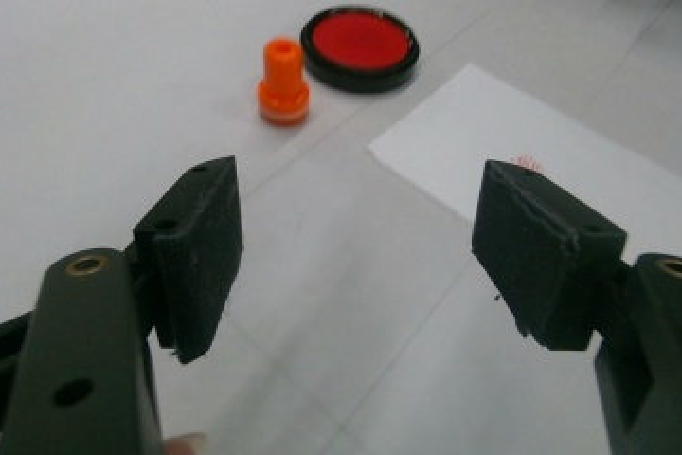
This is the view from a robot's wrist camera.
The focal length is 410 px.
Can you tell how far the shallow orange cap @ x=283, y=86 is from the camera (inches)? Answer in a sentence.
The camera sees the shallow orange cap @ x=283, y=86 at a depth of 7.5 in.
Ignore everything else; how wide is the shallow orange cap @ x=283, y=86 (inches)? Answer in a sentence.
The shallow orange cap @ x=283, y=86 is roughly 0.7 in across.
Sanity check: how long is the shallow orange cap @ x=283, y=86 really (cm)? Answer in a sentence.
The true length of the shallow orange cap @ x=283, y=86, not its pixel size, is 3.8 cm.
